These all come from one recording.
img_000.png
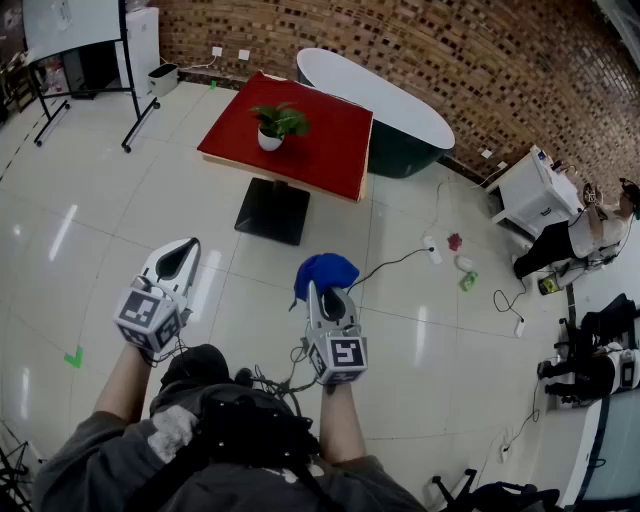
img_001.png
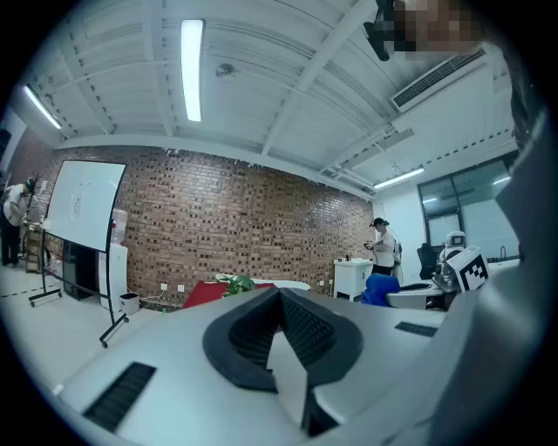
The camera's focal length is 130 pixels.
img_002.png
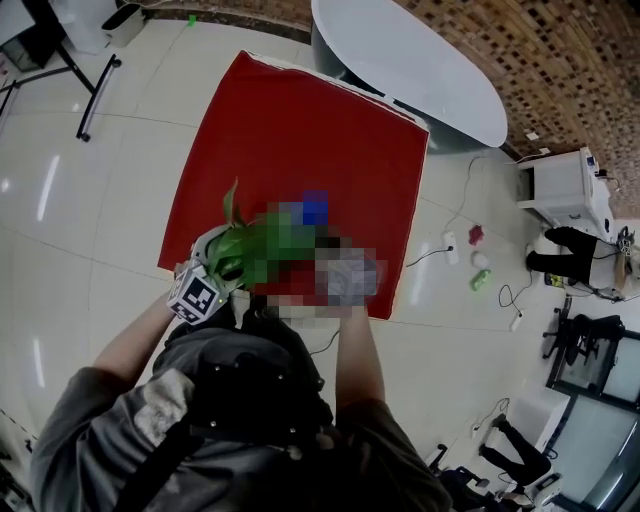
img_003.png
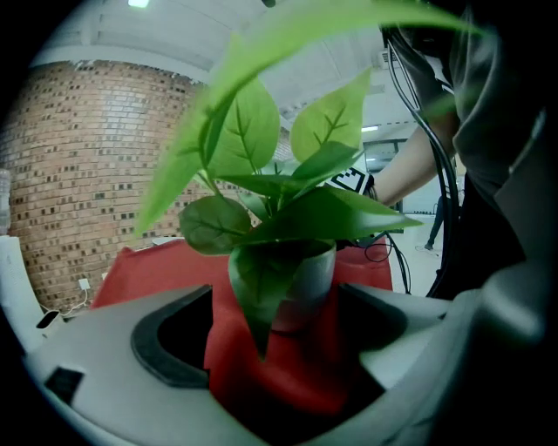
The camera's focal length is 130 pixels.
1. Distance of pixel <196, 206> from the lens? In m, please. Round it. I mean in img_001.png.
About 1.9 m
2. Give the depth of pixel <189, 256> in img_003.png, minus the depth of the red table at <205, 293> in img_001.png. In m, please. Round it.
-0.4 m
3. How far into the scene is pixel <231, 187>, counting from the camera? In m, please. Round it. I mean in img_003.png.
About 1.7 m
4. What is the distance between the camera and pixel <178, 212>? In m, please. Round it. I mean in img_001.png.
About 1.8 m
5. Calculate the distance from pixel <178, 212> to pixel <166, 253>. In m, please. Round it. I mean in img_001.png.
About 0.7 m
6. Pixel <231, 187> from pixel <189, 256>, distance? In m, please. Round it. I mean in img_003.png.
About 1.6 m
